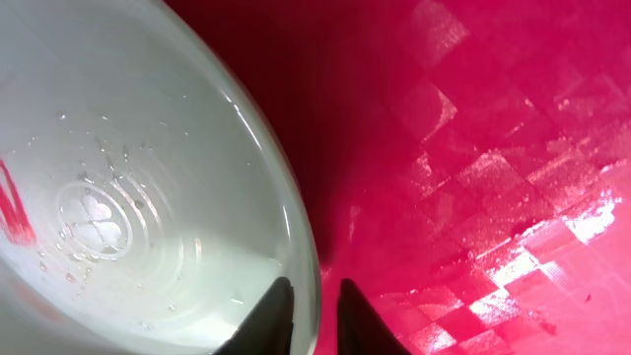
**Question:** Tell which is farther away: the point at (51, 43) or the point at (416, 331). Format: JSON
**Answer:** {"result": "point at (416, 331)"}

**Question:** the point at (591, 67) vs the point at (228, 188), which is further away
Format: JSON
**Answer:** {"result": "point at (228, 188)"}

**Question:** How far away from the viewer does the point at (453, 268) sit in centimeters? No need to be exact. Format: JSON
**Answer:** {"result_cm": 10}

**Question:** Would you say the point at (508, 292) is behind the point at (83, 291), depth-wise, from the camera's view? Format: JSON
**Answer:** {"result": false}

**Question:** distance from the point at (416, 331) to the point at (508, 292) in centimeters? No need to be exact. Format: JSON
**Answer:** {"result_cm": 3}

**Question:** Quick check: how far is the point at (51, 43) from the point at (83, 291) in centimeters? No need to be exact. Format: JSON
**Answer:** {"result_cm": 10}

